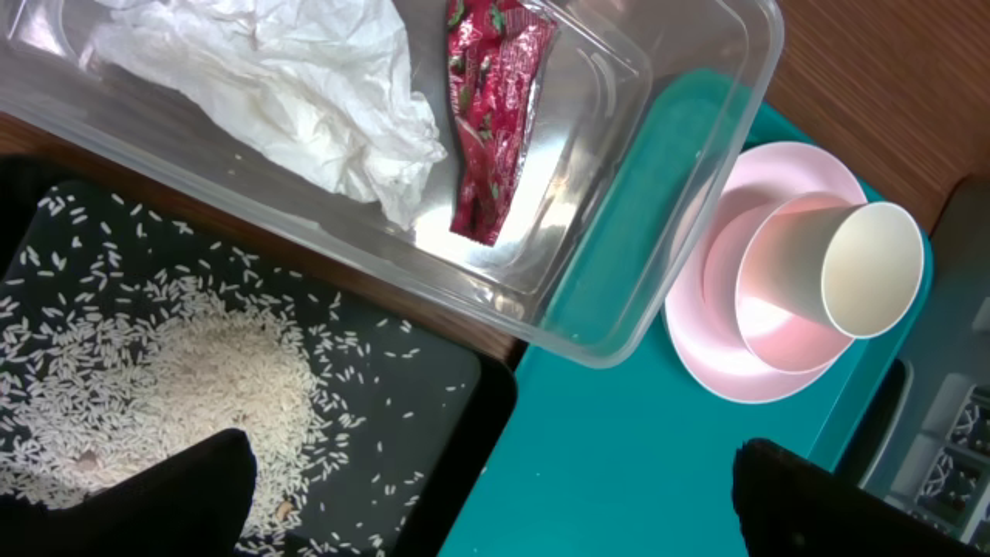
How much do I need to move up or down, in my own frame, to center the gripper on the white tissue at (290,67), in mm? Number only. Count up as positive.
+59
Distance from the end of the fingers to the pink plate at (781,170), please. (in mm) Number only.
342
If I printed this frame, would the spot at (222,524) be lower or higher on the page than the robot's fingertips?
lower
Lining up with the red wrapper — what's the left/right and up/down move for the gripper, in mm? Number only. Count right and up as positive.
(+1, +71)
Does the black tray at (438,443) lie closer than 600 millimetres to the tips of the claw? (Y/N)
Y
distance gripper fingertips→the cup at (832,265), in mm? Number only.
277
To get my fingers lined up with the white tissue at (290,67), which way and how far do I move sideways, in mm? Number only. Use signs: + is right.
-97
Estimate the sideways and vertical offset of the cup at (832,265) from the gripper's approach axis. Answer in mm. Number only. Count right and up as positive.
(+194, -47)
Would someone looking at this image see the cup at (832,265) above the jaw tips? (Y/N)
Y
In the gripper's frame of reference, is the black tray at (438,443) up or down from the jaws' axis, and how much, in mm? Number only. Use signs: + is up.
-164
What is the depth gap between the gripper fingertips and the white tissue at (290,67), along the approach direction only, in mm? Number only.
182
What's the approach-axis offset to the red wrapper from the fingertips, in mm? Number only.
214
